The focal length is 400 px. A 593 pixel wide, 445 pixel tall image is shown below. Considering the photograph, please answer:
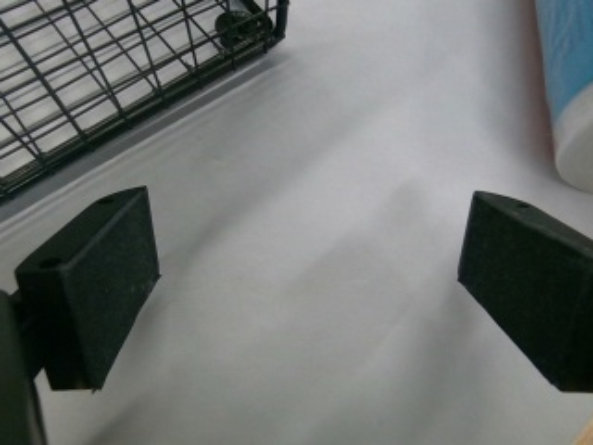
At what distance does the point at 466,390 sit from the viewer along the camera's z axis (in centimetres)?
10.8

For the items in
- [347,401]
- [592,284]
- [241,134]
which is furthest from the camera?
[241,134]

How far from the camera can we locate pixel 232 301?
0.365 ft

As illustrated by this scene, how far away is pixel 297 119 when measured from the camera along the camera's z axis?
0.13m

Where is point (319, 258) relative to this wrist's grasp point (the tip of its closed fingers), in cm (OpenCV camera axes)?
(0.1, 0.8, 0.6)

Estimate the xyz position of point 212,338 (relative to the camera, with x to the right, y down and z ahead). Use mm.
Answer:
(-23, 31, 108)

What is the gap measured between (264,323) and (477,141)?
0.09m

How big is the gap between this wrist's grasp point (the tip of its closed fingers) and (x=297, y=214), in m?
0.01

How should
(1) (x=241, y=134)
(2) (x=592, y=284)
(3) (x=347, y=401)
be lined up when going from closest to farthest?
(2) (x=592, y=284) → (3) (x=347, y=401) → (1) (x=241, y=134)

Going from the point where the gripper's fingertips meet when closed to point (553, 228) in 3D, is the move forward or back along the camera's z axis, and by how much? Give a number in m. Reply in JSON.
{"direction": "back", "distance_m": 0.034}

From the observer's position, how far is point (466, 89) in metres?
0.14

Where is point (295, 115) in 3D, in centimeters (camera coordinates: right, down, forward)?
(-0.1, -3.5, 13.4)

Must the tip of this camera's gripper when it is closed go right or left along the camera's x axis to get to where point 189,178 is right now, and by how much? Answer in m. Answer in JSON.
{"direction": "left", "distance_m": 0.039}

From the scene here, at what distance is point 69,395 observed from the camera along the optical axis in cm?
10.0

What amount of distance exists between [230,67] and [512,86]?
0.10 metres

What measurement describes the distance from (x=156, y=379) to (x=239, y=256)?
39mm

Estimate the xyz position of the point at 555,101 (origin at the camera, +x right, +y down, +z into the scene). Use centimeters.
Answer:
(7.6, -3.6, 12.0)

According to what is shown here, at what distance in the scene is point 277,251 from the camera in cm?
11.7

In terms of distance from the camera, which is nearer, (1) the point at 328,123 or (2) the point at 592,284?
(2) the point at 592,284

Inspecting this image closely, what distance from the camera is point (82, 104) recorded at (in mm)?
121

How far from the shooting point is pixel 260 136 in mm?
130

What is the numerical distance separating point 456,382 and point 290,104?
98 mm

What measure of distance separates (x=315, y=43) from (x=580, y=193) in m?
0.10

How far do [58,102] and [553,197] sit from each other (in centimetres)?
15.3

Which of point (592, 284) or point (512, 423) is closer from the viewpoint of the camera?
point (592, 284)

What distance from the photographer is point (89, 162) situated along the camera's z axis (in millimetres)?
123
